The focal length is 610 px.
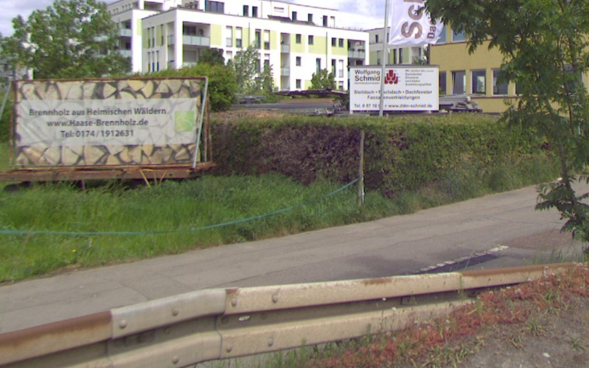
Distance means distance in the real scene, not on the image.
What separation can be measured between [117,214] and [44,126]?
5115 mm

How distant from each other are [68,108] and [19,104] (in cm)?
121

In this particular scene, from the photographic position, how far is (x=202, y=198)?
42.8 ft

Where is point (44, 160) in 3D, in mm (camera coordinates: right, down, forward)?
(-6021, -594, 15723)

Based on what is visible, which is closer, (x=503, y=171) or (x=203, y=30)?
(x=503, y=171)

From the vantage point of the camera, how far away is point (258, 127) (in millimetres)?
15773

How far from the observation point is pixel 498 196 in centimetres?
1412

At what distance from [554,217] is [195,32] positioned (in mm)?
65343

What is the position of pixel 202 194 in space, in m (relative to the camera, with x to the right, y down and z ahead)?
(-1.86, 0.19, 13.04)

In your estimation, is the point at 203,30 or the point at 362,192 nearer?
the point at 362,192

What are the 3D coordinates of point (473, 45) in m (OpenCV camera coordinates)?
(1.70, -1.25, 5.51)

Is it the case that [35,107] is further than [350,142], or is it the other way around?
[35,107]

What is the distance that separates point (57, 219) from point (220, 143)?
642 centimetres

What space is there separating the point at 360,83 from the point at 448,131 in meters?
4.21

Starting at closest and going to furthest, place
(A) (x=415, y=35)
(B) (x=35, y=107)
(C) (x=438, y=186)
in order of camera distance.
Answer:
(C) (x=438, y=186) < (A) (x=415, y=35) < (B) (x=35, y=107)

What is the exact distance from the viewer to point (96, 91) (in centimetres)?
1552

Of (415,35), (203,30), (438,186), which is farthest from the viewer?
(203,30)

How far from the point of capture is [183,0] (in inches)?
2954

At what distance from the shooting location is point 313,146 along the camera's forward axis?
47.5 feet

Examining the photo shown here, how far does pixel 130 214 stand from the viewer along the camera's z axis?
38.6 ft

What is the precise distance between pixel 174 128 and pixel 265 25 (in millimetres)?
60847

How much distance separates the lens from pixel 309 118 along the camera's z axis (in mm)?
14569

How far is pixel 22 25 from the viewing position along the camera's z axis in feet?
164
